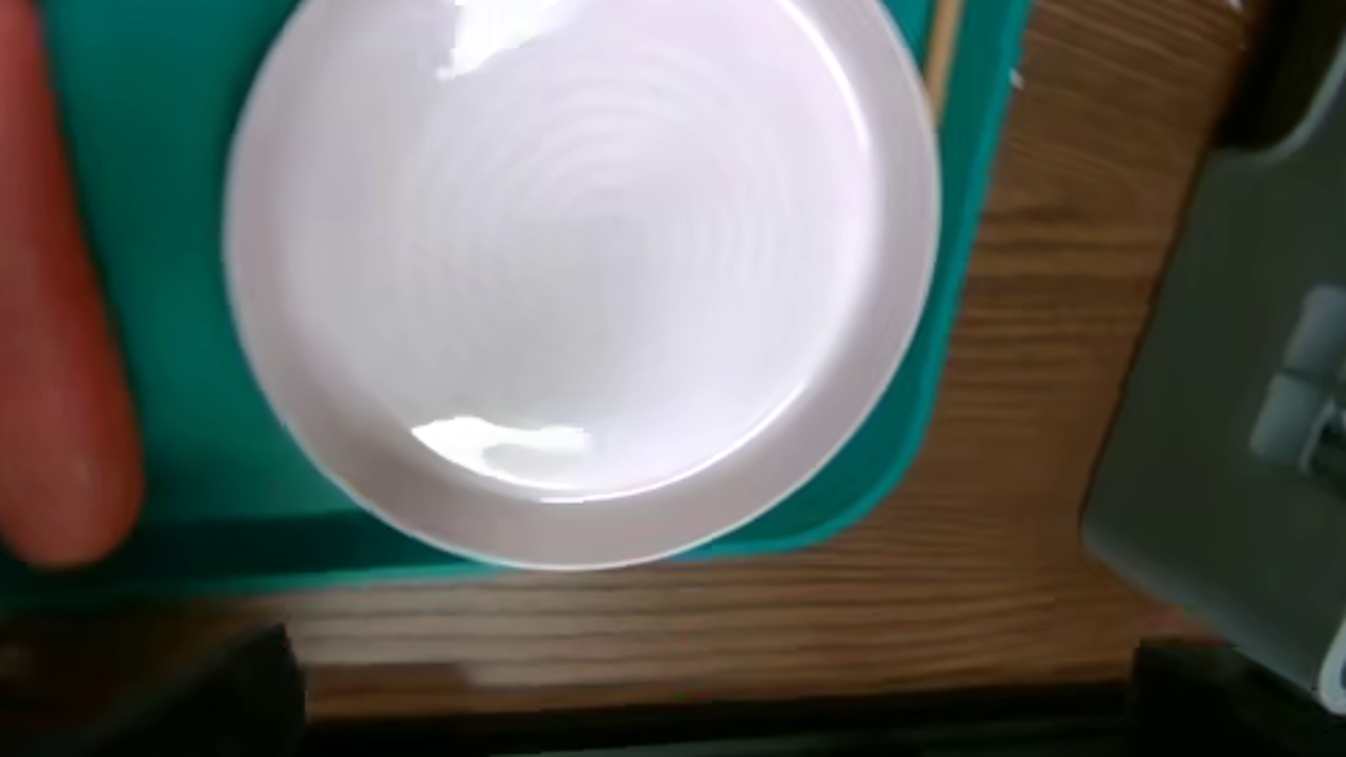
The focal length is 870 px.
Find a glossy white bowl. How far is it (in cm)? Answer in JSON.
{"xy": [584, 199], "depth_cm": 23.5}
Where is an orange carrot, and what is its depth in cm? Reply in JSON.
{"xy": [54, 434], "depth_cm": 18.9}
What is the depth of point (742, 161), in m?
0.246
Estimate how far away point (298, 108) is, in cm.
19.5
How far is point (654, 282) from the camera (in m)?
0.251
